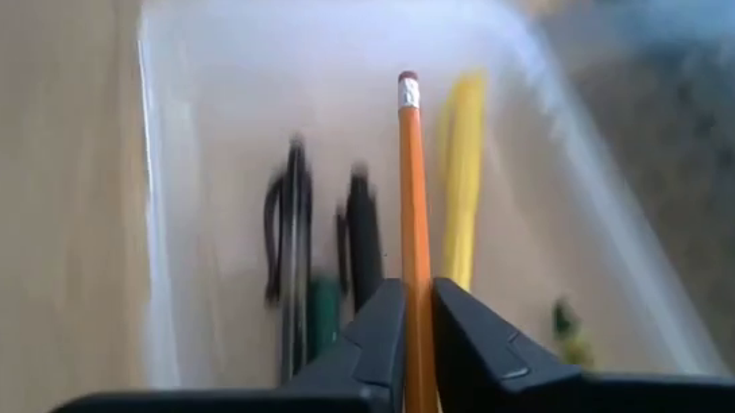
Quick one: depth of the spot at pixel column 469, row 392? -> 6.7 centimeters
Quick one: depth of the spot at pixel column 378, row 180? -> 15.5 centimeters
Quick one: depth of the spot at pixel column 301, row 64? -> 17.9 centimeters
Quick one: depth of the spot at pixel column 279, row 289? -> 12.9 centimeters
